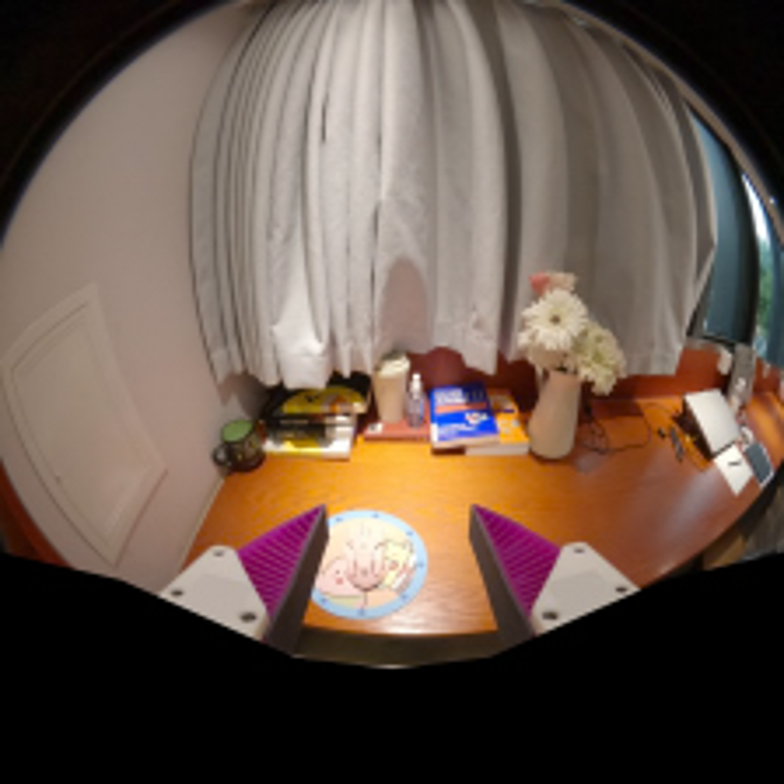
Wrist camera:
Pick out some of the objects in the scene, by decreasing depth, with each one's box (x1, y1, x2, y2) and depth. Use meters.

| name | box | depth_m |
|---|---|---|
| yellow book | [280, 385, 368, 416] | 0.725 |
| orange book | [364, 399, 430, 441] | 0.713 |
| blue book | [430, 382, 500, 448] | 0.698 |
| clear plastic bottle | [406, 374, 424, 427] | 0.681 |
| beige cup | [371, 354, 410, 424] | 0.661 |
| yellow book | [466, 388, 528, 455] | 0.656 |
| green mug | [214, 420, 266, 472] | 0.597 |
| white flower vase | [528, 371, 581, 458] | 0.595 |
| white flower | [518, 329, 567, 371] | 0.503 |
| white flower | [550, 273, 578, 290] | 0.467 |
| white flower | [564, 322, 626, 396] | 0.463 |
| white flower | [522, 290, 588, 354] | 0.459 |
| round cartoon placemat | [312, 511, 427, 620] | 0.418 |

